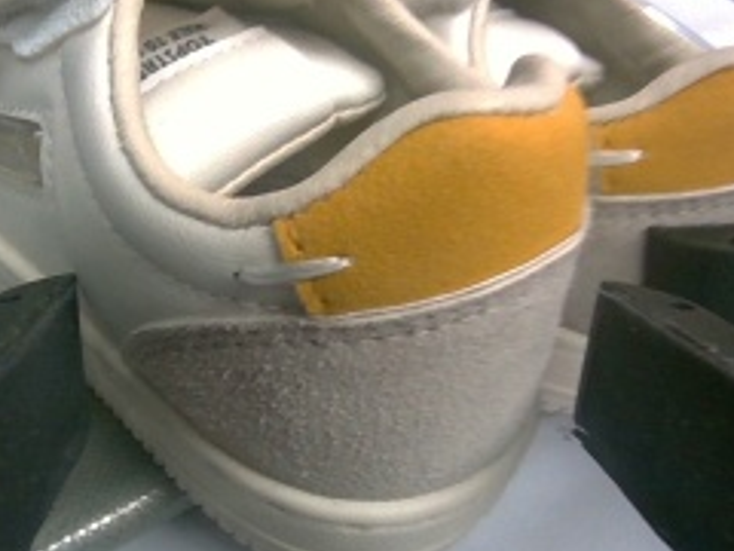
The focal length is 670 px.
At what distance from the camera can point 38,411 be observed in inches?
2.88

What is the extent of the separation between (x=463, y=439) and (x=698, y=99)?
0.215 ft

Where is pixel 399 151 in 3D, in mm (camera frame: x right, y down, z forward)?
(3, -14, 79)

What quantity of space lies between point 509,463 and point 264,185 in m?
0.056

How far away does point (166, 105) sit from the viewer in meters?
0.096

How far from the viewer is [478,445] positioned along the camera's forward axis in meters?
0.100

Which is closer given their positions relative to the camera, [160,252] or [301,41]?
[160,252]

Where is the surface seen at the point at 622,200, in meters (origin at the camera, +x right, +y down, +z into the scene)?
(0.040, -0.012, 0.113)

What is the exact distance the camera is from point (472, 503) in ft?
0.350

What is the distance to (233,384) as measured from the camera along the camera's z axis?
8.9cm

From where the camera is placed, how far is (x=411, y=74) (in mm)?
105

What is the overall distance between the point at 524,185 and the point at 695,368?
2.8 centimetres

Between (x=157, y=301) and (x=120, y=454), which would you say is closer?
(x=157, y=301)

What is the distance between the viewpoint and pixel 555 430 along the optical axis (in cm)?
15.4

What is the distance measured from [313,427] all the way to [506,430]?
0.031 m

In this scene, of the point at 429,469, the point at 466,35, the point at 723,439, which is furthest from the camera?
the point at 466,35

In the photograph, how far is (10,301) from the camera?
0.079 m

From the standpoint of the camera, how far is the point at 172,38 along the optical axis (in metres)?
0.103

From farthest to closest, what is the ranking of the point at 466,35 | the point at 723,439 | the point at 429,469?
the point at 466,35
the point at 429,469
the point at 723,439

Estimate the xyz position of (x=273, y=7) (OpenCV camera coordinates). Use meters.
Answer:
(-0.016, -0.044, 0.109)

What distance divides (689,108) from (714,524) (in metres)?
0.066

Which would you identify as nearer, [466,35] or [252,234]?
[252,234]

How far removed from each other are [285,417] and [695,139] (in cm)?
7.8
